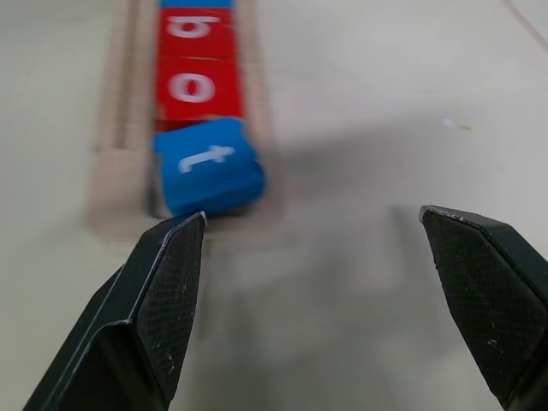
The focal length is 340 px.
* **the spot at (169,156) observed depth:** 4 in
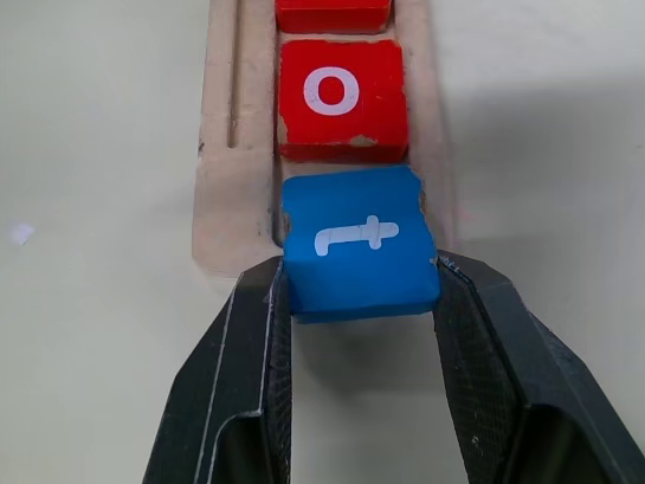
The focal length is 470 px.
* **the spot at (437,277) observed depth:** 4 in
